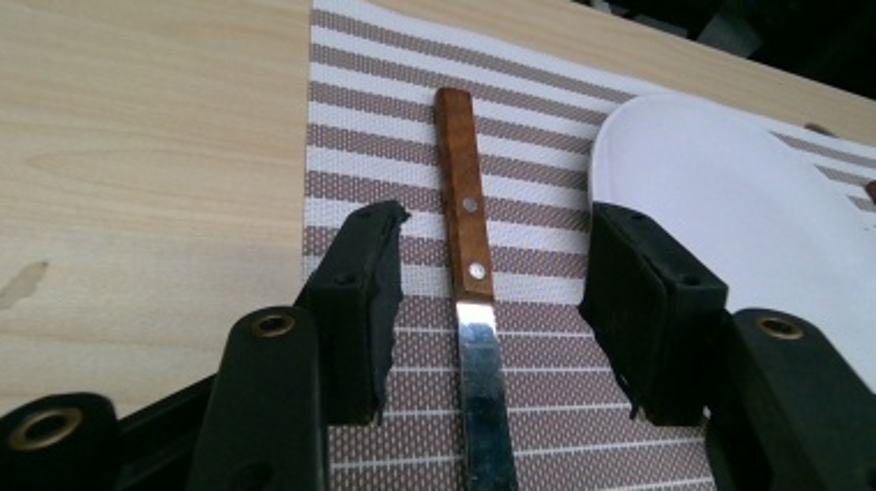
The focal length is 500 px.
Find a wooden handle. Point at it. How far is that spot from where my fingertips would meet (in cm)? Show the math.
Where the fingertips would meet: at (499, 247), depth ~ 11.2 cm
Wooden handle: at (452, 102), depth ~ 20.9 cm
Forward = object depth - fingertip depth = 20.9 - 11.2 = 9.7 cm
Right of the fingertips ~ -1.0 cm
Down from the fingertips ~ -5.5 cm
Straight-line distance = sqrt(forward**2 + right**2 + down**2) = sqrt(9.7**2 + (-1.0)**2 + (-5.5)**2) = 11.2 cm
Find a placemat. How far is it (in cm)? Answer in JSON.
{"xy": [388, 56], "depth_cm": 22.5}
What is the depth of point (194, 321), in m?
0.14
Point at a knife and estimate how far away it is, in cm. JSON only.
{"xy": [489, 459], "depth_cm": 13.9}
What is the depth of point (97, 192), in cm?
14.4
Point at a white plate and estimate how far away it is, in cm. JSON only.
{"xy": [690, 164], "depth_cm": 25.9}
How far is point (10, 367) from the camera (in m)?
0.12
